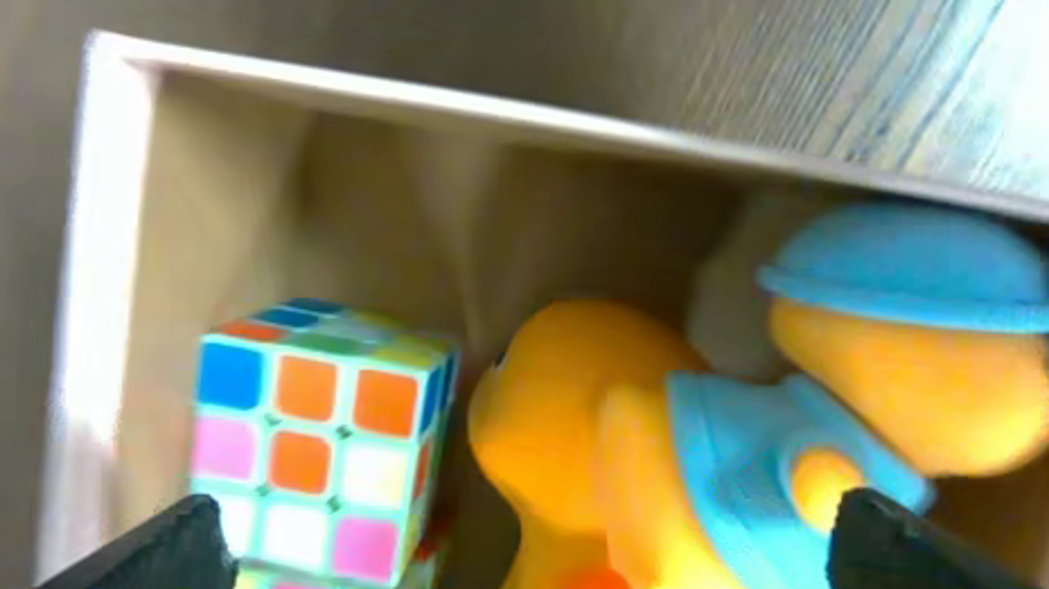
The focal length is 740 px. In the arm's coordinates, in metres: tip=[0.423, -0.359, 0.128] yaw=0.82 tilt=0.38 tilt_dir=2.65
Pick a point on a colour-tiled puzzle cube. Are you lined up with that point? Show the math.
Colour-tiled puzzle cube: at (325, 384)
Spot straight below the gripper: (564, 392)
Error right in the picture ≈ -0.057 m
Error up in the picture ≈ -0.002 m
Picture right, in the arm's axes = (cos(yaw), sin(yaw)) = (cos(0.82), sin(0.82)) = (0.682, 0.731)
Picture up, in the arm's axes = (-sin(yaw), cos(yaw)) = (-0.731, 0.682)
Move = error right × picture right + error up × picture up = -0.057 × (0.682, 0.731) + (-0.002) × (-0.731, 0.682) = (-0.037, -0.043) m
Goal = tip + move = (0.423, -0.359) + (-0.037, -0.043) = (0.386, -0.402) m
Distance to move = √((-0.037)² + (-0.043)²) = 0.057 m
Lined up (within 0.02 m)? 0.057 ≥ 0.02, so no
